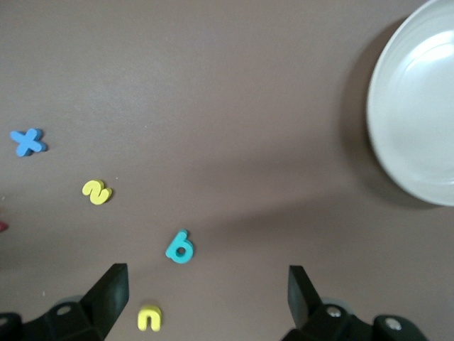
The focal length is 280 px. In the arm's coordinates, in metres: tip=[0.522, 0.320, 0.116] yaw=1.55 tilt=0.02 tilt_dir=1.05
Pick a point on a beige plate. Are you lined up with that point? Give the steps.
Beige plate: pixel (418, 106)
Where the gripper would land: (214, 214)
Gap right in the image ≈ 0.203 m
Gap up in the image ≈ 0.107 m
Image right, in the arm's axes = (cos(yaw), sin(yaw)) = (cos(1.55), sin(1.55)) = (0.021, 1.000)
Image up, in the arm's axes = (-sin(yaw), cos(yaw)) = (-1.000, 0.021)
Move = gap right * image right + gap up * image up = 0.203 * (0.021, 1.000) + 0.107 * (-1.000, 0.021) = (-0.103, 0.205) m
Goal = tip + move = (0.522, 0.320) + (-0.103, 0.205) = (0.419, 0.525) m
Length of the move = sqrt((-0.103)^2 + 0.205^2) = 0.229 m
Lined up (within 0.02 m)? 0.229 >= 0.02, so no
